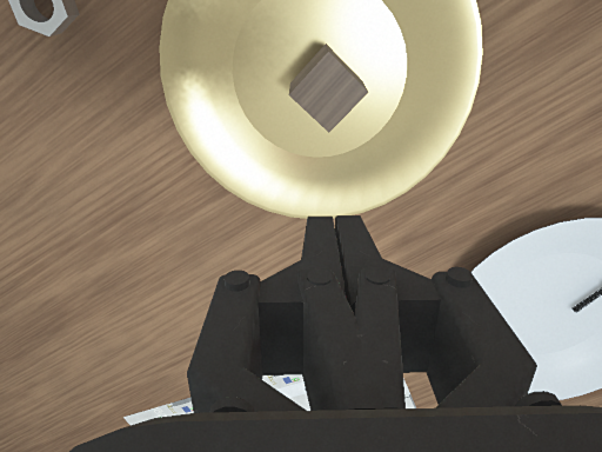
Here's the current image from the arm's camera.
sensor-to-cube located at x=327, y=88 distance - 27.5 cm
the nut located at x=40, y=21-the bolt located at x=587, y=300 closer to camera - the nut
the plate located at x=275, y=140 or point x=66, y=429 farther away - point x=66, y=429
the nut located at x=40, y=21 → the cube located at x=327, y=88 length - 18.4 cm
